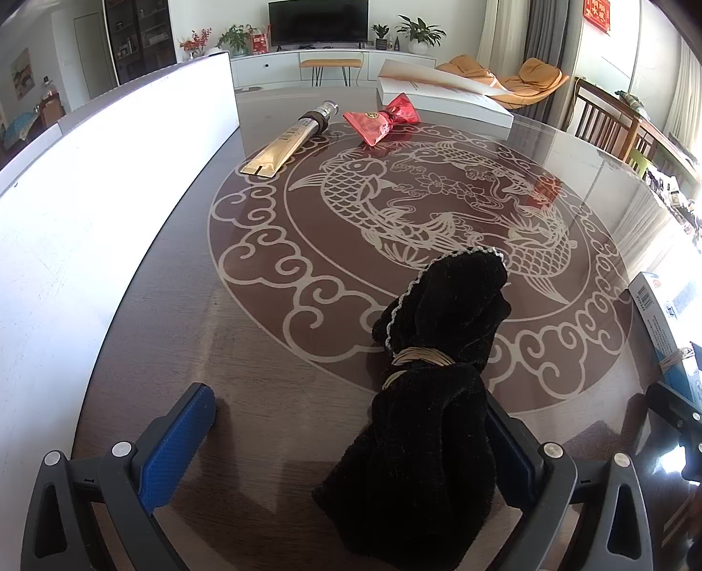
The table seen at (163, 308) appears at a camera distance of 13.8 centimetres.
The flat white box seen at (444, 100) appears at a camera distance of 35.3 centimetres.
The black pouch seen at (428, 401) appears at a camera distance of 7.3 centimetres.
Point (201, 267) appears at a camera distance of 15.8 centimetres.
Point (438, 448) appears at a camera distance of 6.5 centimetres.
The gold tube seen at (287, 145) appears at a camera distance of 23.8 centimetres.
